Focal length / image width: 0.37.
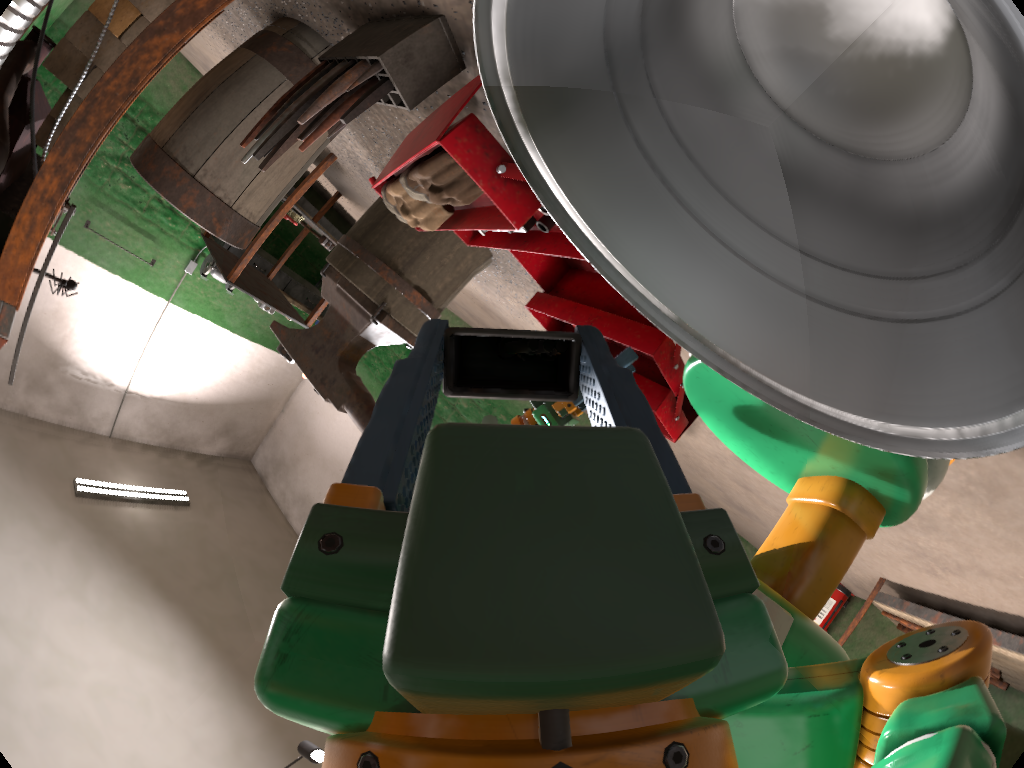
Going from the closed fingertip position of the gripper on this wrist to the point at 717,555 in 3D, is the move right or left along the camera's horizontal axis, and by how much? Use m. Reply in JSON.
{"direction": "right", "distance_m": 0.037}

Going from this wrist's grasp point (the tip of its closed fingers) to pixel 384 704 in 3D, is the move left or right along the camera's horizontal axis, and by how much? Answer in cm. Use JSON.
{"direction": "left", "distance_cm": 1.6}

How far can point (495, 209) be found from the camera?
0.469 m

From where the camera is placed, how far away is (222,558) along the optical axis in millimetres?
2456

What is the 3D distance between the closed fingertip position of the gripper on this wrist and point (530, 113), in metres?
0.119

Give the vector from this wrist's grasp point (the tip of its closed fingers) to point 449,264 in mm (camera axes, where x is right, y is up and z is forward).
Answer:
(-203, 369, 1017)

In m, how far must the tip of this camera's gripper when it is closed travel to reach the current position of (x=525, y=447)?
0.124

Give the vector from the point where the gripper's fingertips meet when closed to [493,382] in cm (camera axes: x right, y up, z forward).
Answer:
(-0.9, -1.9, 1.4)

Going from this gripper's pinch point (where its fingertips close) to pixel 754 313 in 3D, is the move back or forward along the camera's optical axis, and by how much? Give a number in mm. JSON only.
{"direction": "forward", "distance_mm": 50}

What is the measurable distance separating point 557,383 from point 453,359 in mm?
56

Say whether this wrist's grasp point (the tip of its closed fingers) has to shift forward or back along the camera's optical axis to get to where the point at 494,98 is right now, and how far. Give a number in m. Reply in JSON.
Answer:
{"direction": "back", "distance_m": 0.020}

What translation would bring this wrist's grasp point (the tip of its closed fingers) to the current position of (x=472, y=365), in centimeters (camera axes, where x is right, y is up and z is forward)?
(-1.9, -1.1, 2.0)

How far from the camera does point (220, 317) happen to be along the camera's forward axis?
2.765 m

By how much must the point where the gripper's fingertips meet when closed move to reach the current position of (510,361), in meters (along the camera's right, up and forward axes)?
(-0.001, -0.009, 0.020)

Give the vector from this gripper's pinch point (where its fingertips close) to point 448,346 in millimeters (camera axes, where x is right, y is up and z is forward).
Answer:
(-25, -5, -20)

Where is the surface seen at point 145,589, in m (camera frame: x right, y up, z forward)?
(-2.634, -1.477, 1.514)

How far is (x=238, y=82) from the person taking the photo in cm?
47.7

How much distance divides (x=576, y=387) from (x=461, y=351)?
0.210 feet

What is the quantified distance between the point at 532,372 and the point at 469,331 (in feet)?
0.171

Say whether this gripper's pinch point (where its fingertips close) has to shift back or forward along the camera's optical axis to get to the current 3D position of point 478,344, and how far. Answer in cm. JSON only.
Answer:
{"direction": "forward", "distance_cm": 1.9}
